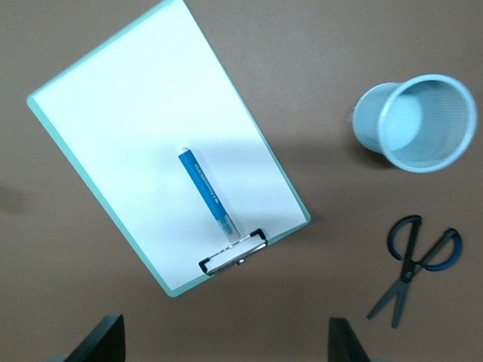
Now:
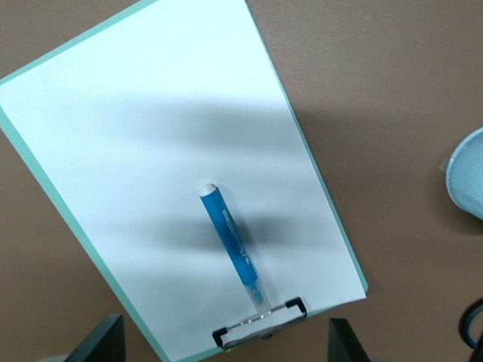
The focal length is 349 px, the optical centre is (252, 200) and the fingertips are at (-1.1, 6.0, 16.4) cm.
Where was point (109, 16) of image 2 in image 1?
[106, 39]
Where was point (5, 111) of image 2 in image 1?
[43, 110]
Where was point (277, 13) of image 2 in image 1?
[217, 25]
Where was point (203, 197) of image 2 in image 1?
[180, 155]
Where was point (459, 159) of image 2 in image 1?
[357, 112]
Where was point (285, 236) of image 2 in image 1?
[242, 180]
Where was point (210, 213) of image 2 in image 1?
[186, 167]
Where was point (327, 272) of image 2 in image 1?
[277, 206]
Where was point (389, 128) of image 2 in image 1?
[306, 95]
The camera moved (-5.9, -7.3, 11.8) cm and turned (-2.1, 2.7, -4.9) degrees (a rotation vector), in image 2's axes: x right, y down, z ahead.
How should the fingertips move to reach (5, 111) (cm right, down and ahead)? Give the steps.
Match in image 1: (43, 110)
Lens distortion: small
With the camera's turn undone = (43, 110) rotated by (2.1, -2.7, 4.9) degrees = (27, 74)
Disparity in y = 74 - 111 = -37 px
Pixels from centre = 74 - 200 = -126 px
Depth = (focal length × move down - pixels from centre × move ahead) / disparity = (349 × (-7.3) - (-126) × 11.8) / (-37) = (-2547.7 - (-1486.8)) / (-37) = -1060.9 / (-37) = 28.7 cm
Right of the camera ≈ -20.6 cm
Down from the camera ≈ -7.3 cm
Offset = (right, down, depth) - fingertips = (-20.6, -7.3, 28.7) - (-1.1, 6.0, 16.4) = (-19.5, -13.3, 12.3) cm
Between the fingers? no
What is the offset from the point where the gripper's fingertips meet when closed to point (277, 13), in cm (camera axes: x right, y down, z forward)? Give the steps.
Match in image 1: (217, 25)
Lens distortion: small
With the camera's turn undone = (217, 25) rotated by (2.1, -2.7, 4.9) degrees = (216, 5)
Disparity in x = 216 - 277 = -61 px
Pixels from centre = 216 - 252 = -36 px
Depth = (focal length × move right - pixels from centre × move ahead) / disparity = (349 × (-5.9) - (-36) × 11.8) / (-61) = (-2059.1 - (-424.8)) / (-61) = -1634.3 / (-61) = 26.8 cm
Right of the camera = (x - centre x) × depth / focal length = (277 - 252) × 26.8 / 349 = 1.9 cm
Down from the camera = (y - centre y) × depth / focal length = (13 - 200) × 26.8 / 349 = -14.4 cm
Offset = (right, down, depth) - fingertips = (1.9, -14.4, 26.8) - (-1.1, 6.0, 16.4) = (3.0, -20.4, 10.4) cm
Between the fingers? no
